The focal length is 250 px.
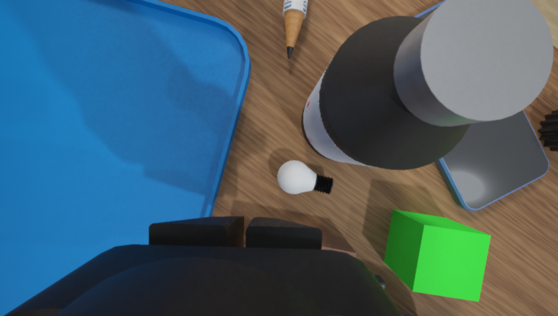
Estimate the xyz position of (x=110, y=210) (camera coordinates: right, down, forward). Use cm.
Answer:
(-12.1, 3.8, 18.1)

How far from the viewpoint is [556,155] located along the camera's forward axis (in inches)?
7.36

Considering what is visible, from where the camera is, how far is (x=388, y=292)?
188mm

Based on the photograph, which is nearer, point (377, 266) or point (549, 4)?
point (377, 266)

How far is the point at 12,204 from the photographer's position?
7.09 inches

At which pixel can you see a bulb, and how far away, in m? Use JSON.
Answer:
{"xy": [302, 179], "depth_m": 0.163}

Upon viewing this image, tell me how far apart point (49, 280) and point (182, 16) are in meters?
0.211

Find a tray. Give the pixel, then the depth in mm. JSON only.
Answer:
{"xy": [107, 128], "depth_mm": 180}

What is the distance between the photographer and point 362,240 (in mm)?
187

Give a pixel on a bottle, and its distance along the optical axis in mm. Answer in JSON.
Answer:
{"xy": [427, 82], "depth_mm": 57}

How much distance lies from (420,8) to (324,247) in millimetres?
182

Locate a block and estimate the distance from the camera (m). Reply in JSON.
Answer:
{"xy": [437, 255], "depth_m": 0.147}

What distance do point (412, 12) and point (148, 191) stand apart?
0.229 m

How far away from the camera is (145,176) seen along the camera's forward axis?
0.593ft

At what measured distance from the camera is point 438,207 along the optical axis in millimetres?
187

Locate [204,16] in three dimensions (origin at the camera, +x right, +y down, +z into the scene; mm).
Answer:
(-50, -95, 171)

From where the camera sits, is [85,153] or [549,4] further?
[549,4]

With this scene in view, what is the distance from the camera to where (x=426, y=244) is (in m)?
0.147

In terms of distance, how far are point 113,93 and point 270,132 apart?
0.114 meters

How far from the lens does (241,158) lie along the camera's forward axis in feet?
0.605
